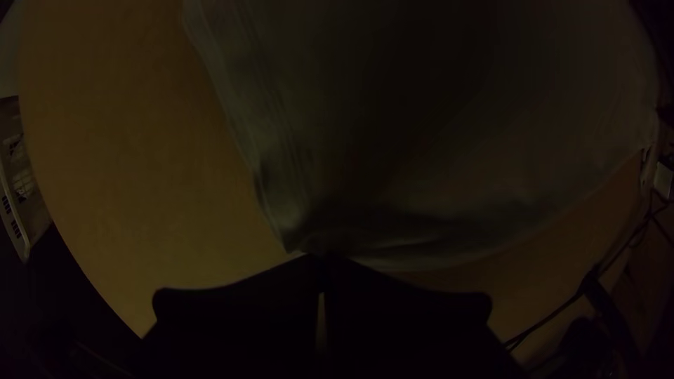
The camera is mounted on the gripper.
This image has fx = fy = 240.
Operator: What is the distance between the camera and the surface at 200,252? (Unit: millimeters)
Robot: About 140 millimeters from the camera.
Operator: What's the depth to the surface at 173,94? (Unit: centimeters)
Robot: Roughly 10.1 centimeters from the viewpoint.
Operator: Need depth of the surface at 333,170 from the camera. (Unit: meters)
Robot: It's about 0.113 meters away.
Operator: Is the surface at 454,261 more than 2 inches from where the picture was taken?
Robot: yep
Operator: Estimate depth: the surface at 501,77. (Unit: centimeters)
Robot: Estimated at 8.7 centimeters.
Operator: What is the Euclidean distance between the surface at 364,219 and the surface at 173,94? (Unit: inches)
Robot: My estimate is 4.5 inches.
